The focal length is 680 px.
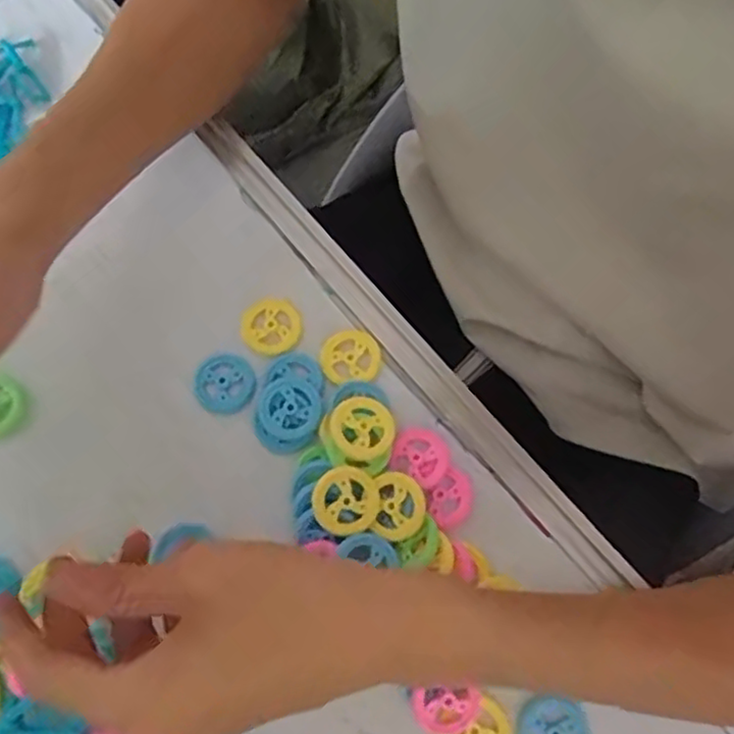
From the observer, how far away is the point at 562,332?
1.401 ft

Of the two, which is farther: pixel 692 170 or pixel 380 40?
pixel 380 40

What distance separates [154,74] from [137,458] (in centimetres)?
18.8

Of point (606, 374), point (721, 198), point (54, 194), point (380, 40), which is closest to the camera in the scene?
point (54, 194)

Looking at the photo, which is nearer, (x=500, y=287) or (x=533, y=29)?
(x=533, y=29)

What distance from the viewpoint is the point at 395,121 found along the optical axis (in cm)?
54.6

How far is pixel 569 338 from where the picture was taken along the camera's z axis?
0.427 meters

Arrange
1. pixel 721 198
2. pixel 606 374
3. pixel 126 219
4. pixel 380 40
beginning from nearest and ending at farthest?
pixel 721 198 → pixel 126 219 → pixel 606 374 → pixel 380 40

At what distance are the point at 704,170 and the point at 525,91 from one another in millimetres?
93

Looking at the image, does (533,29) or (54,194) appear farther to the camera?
(533,29)

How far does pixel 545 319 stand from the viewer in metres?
0.427

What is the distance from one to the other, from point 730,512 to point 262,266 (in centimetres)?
36.9

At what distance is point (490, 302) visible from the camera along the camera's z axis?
434 millimetres

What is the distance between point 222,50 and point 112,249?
118 mm

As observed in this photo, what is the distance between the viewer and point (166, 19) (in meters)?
0.328

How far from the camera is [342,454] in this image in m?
0.311

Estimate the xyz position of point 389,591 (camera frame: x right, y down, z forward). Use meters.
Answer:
(0.008, 0.076, 0.231)

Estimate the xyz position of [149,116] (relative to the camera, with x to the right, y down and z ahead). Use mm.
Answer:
(-105, -121, 330)

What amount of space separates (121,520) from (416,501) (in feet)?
0.471

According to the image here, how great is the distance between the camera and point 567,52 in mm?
319

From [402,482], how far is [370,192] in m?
0.296

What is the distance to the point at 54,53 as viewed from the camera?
1.309 feet

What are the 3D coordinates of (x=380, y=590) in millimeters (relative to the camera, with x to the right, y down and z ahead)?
(5, 75, 230)
